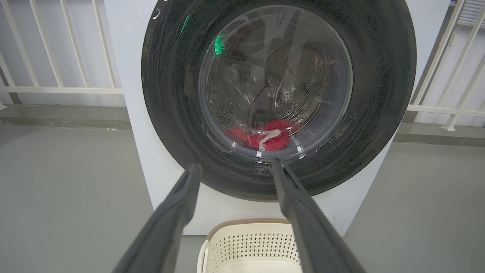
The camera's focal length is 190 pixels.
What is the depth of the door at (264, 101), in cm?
32.5
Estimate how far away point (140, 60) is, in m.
0.311
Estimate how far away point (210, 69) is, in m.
0.348
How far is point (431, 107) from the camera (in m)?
1.103
